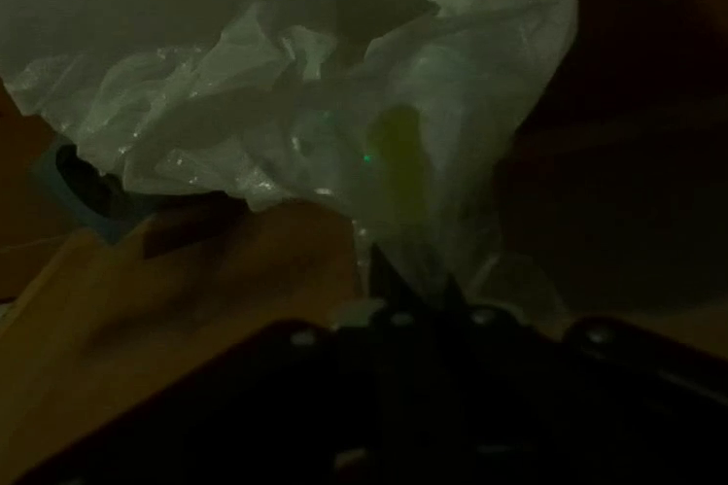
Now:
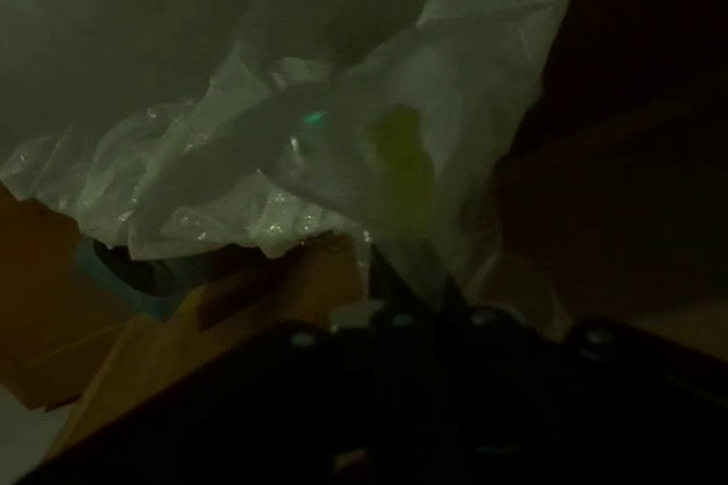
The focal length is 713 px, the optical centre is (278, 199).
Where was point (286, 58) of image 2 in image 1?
[296, 26]
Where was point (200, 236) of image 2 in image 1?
[192, 180]
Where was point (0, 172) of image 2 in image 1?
[9, 84]
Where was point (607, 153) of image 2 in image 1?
[557, 160]
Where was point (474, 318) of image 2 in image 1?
on the gripper
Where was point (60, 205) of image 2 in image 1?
[63, 127]
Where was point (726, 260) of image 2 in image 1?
[642, 277]
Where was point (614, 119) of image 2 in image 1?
[569, 129]
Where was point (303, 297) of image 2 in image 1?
[251, 242]
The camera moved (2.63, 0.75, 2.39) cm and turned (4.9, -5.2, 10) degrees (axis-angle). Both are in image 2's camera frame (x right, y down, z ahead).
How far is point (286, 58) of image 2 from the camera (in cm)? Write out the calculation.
In image 1: (296, 26)
Lens distortion: small
Without the rotation = (296, 26) rotated by (-4.9, 5.2, -10) degrees = (335, 82)
Parallax in x = 335 − 286 = 49 px
Pixels from centre = 335 − 278 = 57 px
Depth = (focal length × move right − pixels from centre × move ahead) / parallax = (713 × 2.63 − 57 × 2.39) / 49 = (1875.19 − 136.23) / 49 = 1738.96 / 49 = 35.5 cm
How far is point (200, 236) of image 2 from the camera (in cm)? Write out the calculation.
In image 1: (192, 180)
Lens distortion: small
Without the rotation = (192, 180) rotated by (-4.9, 5.2, -10) degrees = (260, 250)
Parallax in x = 260 − 200 = 60 px
Pixels from centre = 260 − 278 = -18 px
Depth = (focal length × move right − pixels from centre × move ahead) / parallax = (713 × 2.63 − (-18) × 2.39) / 60 = (1875.19 − (-43.02)) / 60 = 1918.21 / 60 = 32.0 cm
